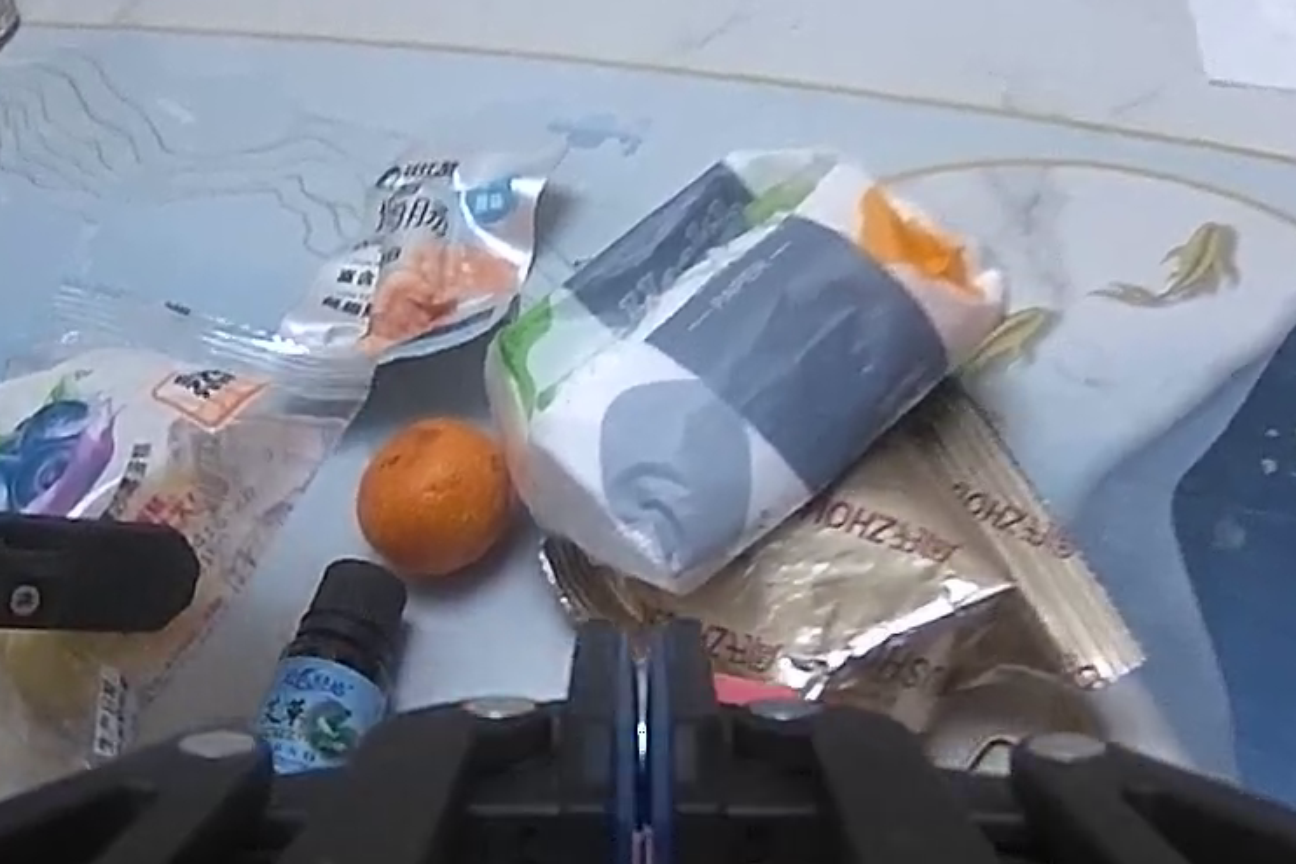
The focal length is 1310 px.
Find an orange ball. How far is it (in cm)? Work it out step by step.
Location: (434, 508)
Edges: (384, 444), (489, 549)
Apparent size = √((489 − 384)² + (549 − 444)²) = 148 px
Physical size ≈ 3.3 cm
Depth = focal length × physical size / apparent size = 1310 × 3.3 / 148 = 29.2 cm
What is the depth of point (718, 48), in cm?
44.4
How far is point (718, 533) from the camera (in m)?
0.245
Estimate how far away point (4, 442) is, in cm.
20.8
